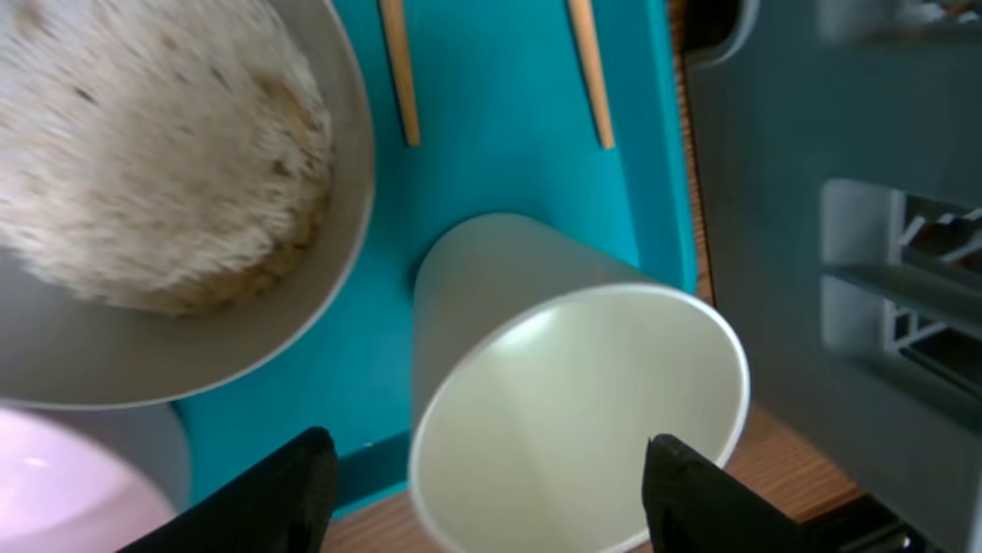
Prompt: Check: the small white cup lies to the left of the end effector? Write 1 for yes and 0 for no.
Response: 0

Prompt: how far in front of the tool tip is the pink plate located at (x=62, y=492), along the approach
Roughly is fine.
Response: 2 inches ahead.

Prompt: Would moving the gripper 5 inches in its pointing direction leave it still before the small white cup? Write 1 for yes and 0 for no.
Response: 0

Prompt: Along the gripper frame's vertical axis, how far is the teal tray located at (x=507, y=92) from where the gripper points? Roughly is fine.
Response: The gripper should go 2 inches up.

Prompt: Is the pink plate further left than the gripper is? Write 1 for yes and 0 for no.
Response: 1

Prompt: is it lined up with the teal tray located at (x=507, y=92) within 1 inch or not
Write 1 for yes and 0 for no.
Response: 0

